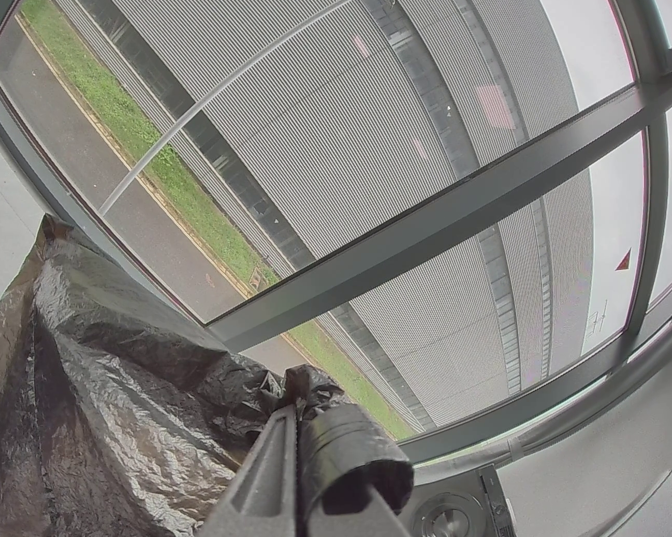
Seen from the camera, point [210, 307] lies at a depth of 35.5 inches.
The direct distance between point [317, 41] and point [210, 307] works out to 35.0 inches.
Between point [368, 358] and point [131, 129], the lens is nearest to point [131, 129].
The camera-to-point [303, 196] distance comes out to 28.7 inches.
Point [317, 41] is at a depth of 20.6 inches.
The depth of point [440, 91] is 23.0 inches.
